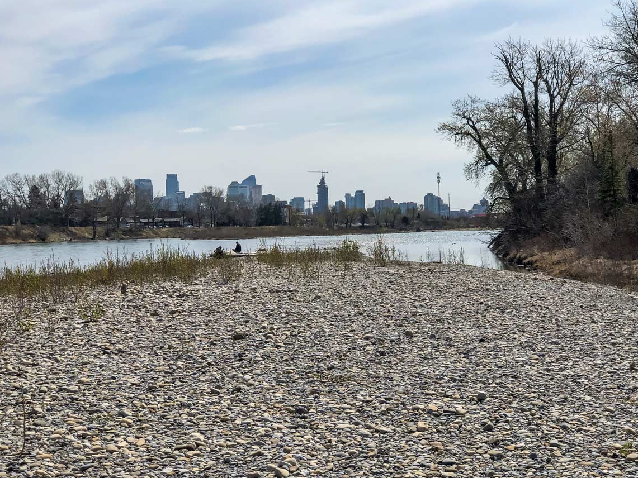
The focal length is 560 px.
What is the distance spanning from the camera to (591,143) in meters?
32.4

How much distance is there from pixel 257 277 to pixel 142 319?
8179 millimetres

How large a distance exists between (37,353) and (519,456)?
676 cm

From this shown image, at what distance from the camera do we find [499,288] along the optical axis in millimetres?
16055

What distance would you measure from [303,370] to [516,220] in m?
29.1

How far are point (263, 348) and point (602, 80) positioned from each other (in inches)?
995

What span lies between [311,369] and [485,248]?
38128mm

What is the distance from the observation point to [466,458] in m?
4.69

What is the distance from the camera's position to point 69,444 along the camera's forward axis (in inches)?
195

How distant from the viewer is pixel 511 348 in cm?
860

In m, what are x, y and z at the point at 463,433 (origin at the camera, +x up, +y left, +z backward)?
(-1.81, -1.35, -5.26)

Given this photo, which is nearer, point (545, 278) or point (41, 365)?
point (41, 365)

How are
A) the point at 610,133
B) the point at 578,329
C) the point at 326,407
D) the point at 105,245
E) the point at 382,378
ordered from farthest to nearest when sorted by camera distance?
the point at 105,245 > the point at 610,133 > the point at 578,329 > the point at 382,378 > the point at 326,407

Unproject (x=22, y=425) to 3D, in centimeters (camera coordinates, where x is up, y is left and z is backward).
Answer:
(-179, 284, -537)

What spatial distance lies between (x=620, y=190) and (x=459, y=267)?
10.8 metres

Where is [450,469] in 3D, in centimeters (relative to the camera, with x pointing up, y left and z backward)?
(-182, -104, -447)

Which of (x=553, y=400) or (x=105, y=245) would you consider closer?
(x=553, y=400)

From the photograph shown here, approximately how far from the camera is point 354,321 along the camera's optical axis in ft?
35.8

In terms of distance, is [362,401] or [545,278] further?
[545,278]

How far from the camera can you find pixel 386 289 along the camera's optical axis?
15.7 m

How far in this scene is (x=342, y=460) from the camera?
4697 mm

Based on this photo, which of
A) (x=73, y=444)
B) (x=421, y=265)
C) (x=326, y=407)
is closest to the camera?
(x=73, y=444)

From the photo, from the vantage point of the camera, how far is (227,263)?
67.3 feet
